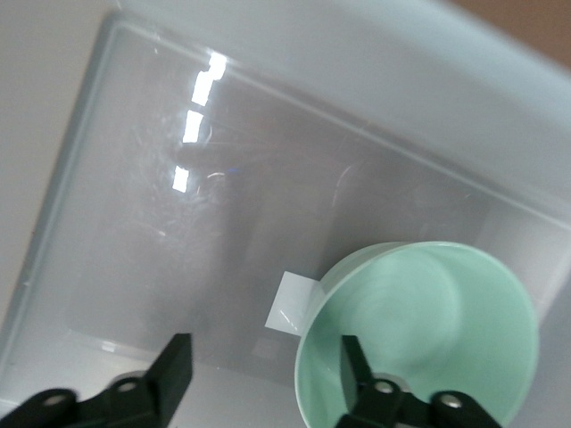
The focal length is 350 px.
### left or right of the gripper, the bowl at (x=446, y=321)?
From what I can see, right.

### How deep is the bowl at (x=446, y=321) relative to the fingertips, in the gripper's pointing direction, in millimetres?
That'd be 45 mm.

